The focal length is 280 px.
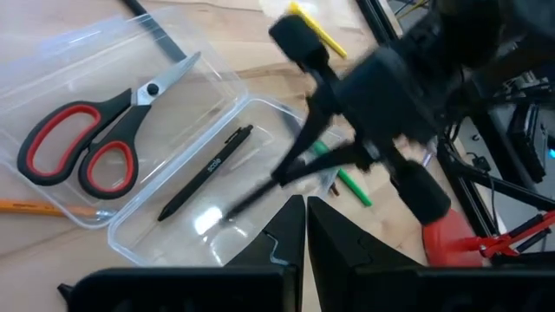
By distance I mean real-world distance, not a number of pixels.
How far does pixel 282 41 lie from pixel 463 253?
49.1 cm

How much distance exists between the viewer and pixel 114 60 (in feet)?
0.881

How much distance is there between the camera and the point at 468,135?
814mm

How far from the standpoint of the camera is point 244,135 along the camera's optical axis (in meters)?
0.321

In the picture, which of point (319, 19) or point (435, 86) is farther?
point (319, 19)

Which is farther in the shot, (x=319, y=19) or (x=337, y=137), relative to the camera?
(x=319, y=19)

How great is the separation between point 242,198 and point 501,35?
244 millimetres

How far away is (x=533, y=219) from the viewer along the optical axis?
1.497 ft

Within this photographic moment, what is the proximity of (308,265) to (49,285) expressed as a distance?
0.231 meters

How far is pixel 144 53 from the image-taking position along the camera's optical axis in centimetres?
29.0

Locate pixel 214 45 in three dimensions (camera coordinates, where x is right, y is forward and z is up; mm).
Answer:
(-82, 350, 142)

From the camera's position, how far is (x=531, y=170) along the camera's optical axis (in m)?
0.795

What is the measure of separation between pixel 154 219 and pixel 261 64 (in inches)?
9.81

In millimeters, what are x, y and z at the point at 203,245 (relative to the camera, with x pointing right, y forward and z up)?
(-70, 257, -80)

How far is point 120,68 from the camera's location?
27.0 centimetres

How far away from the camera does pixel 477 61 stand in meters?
0.183

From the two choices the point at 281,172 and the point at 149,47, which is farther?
the point at 149,47

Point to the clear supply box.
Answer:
(51, 78)

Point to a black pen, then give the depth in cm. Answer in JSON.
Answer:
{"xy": [206, 172], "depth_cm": 27.8}
